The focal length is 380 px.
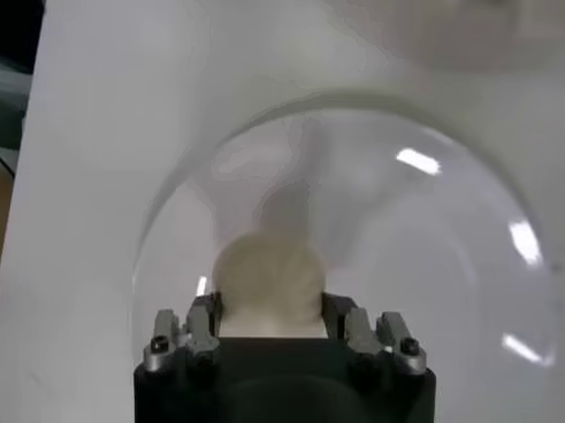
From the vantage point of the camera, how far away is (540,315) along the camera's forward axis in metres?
0.301

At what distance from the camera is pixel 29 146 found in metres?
0.285

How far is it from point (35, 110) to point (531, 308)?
41.7 cm

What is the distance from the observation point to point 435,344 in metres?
0.302

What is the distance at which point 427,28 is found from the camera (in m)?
0.307

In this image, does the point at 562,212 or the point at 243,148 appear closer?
the point at 243,148

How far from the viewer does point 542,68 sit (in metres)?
0.314

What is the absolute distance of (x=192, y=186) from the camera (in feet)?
0.883

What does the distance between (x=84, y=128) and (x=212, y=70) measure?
11.2cm

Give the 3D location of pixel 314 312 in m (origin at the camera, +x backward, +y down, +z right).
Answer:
(-0.225, 0.060, 0.019)

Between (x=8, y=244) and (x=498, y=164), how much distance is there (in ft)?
1.296

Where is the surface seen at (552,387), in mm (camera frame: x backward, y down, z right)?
(-316, 141, 215)

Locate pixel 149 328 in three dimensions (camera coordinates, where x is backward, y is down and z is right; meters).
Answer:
(-0.274, 0.087, -0.100)

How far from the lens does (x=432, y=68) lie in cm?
30.7

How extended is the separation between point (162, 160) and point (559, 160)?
1.035 feet

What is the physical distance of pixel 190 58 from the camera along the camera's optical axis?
29.4 cm

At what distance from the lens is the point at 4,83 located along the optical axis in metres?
0.748

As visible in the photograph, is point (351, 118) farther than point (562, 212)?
No

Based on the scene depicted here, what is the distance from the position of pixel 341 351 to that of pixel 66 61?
295mm

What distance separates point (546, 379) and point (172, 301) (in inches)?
11.69
